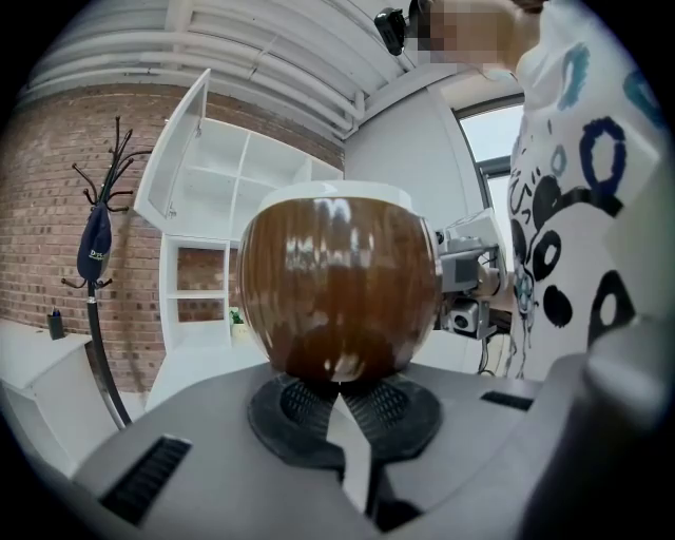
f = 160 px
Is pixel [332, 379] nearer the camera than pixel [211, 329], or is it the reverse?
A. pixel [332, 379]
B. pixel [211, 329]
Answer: A.
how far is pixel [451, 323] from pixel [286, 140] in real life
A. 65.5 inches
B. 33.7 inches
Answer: A.
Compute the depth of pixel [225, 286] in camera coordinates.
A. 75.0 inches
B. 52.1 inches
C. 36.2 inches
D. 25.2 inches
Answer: D.
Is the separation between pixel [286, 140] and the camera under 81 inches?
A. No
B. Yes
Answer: B.
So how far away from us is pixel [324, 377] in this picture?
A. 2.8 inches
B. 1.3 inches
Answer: A.
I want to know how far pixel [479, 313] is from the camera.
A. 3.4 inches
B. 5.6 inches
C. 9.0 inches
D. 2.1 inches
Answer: B.
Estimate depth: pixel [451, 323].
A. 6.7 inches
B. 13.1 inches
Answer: A.
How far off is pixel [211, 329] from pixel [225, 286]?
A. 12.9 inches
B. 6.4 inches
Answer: A.
